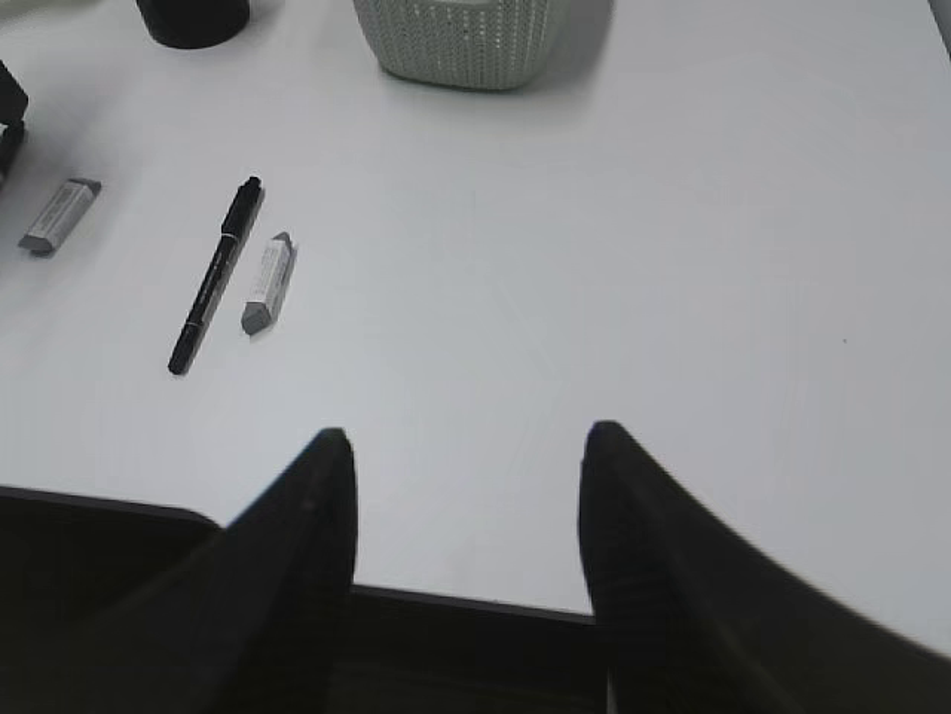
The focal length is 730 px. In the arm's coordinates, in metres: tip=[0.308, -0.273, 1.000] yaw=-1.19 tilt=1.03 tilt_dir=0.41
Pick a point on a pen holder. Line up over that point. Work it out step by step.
Pen holder: pixel (456, 43)
Spot straight below the gripper: (486, 695)
Offset right in the image: about -0.009 m
Offset up in the image: about 0.371 m
Image right, in the arm's axes = (cos(yaw), sin(yaw)) = (cos(-1.19), sin(-1.19)) = (0.372, -0.928)
Image up, in the arm's axes = (-sin(yaw), cos(yaw)) = (0.928, 0.372)
Move = offset right * image right + offset up * image up = -0.009 * (0.372, -0.928) + 0.371 * (0.928, 0.372) = (0.341, 0.146) m
Target = tip + move = (0.308, -0.273) + (0.341, 0.146) = (0.649, -0.127) m
Distance to move = sqrt(0.341^2 + 0.146^2) = 0.371 m
Lined up already (within 0.02 m)? 0.371 >= 0.02, so no
